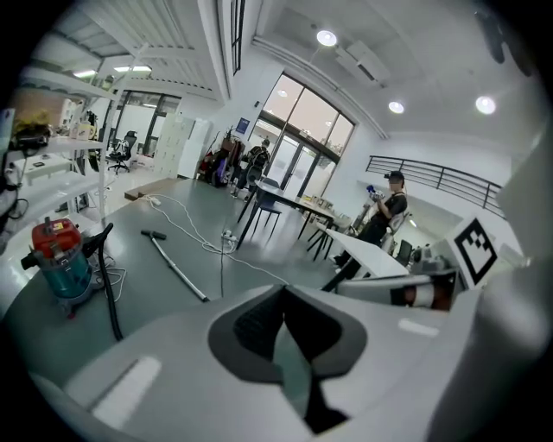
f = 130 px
From the viewpoint of this photo, point (237,252) is 1.37m away.
Looking at point (291,155) and point (336,165), the one further back is point (336,165).
Between point (335,188) and point (207,175), the greater distance from the camera belongs to point (335,188).
In this image, the depth of point (316,170) is roughly 5.03m.
The estimated depth of point (208,236) from the camera is 1.38m.
The direct distance between point (335,188) and point (208,236) works out to 5.31m.
